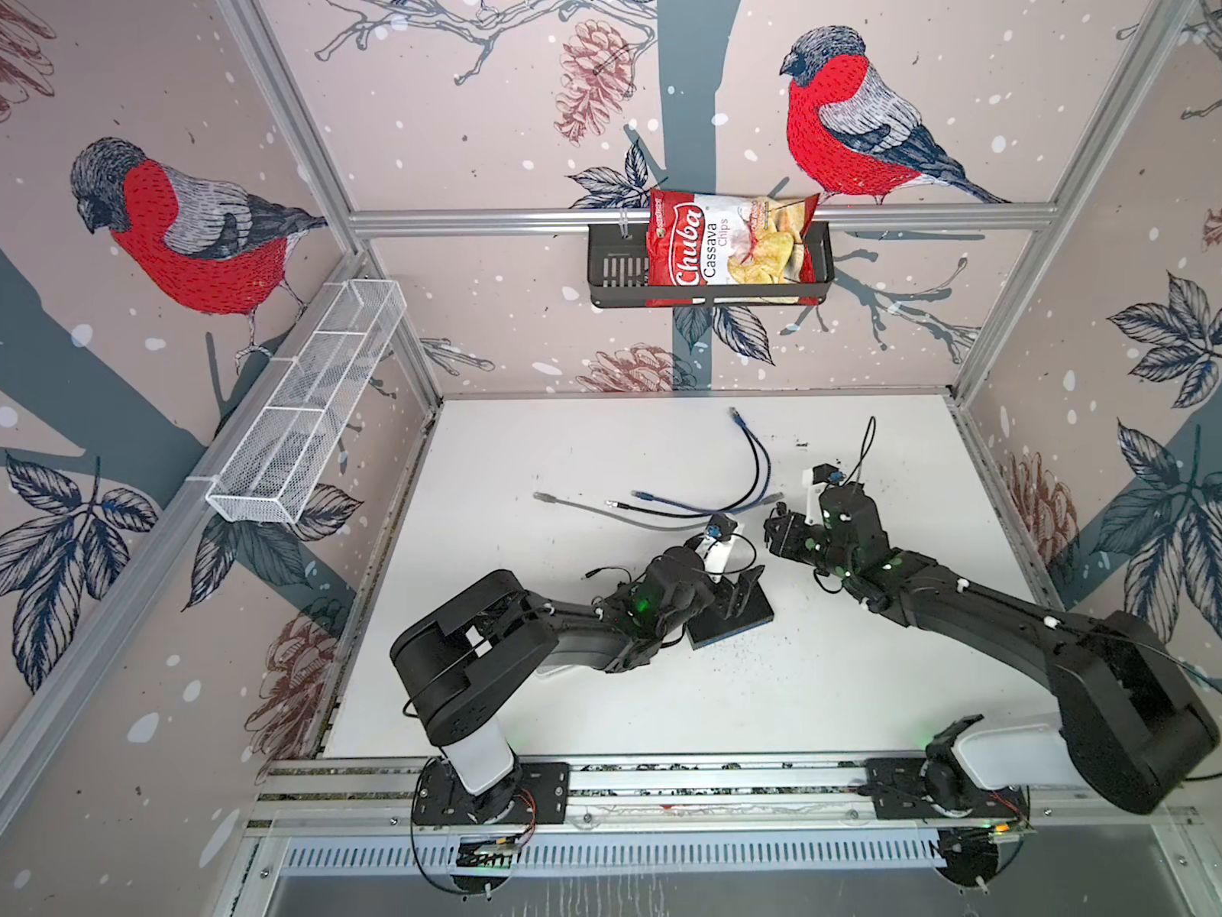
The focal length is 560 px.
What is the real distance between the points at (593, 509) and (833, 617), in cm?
46.4
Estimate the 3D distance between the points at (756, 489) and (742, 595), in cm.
33.2
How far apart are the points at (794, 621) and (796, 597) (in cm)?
4.5
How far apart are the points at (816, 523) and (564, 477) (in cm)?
51.8
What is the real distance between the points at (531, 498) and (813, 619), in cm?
55.7
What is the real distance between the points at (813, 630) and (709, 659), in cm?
17.8
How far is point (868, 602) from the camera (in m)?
0.652
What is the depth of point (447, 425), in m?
1.208
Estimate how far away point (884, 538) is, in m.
0.691
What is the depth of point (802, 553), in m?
0.780
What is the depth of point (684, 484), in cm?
108.2
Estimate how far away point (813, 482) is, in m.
0.818
